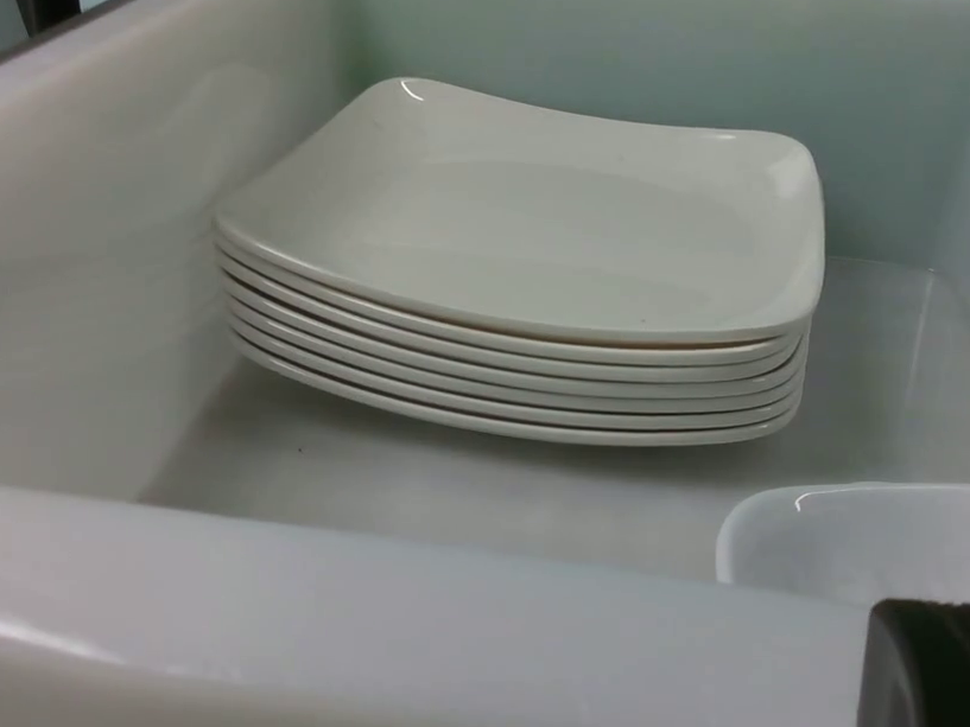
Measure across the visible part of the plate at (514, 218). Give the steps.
Physical span: about 24.8 cm
Opposite edges: (262, 175), (822, 261)
Span in pixels = sqrt((822 - 262)^2 + (261 - 175)^2) = 567 px
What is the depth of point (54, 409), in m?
0.338
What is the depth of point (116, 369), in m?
0.375
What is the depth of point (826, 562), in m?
0.306
